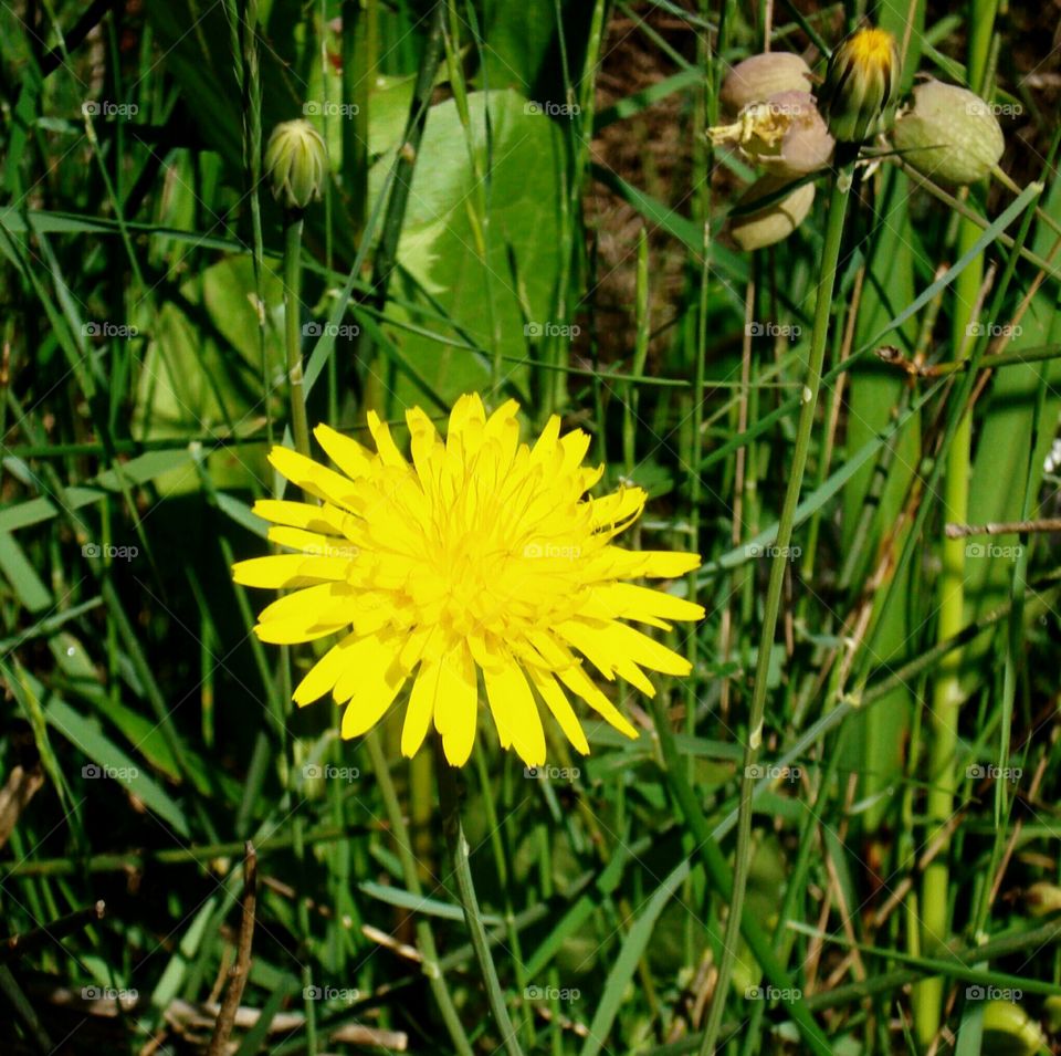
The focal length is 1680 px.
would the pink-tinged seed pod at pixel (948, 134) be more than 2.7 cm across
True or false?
False
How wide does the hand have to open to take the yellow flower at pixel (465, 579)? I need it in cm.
Around 3.6 cm across.
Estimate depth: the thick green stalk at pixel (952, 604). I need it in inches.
Its depth is about 8.4 in.
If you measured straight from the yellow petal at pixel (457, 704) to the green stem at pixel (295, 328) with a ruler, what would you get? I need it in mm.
Approximately 39 mm.
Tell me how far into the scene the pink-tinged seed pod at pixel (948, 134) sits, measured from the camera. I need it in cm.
The pink-tinged seed pod at pixel (948, 134) sits about 17.9 cm away.
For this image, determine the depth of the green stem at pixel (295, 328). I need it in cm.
Looks like 15.8 cm.
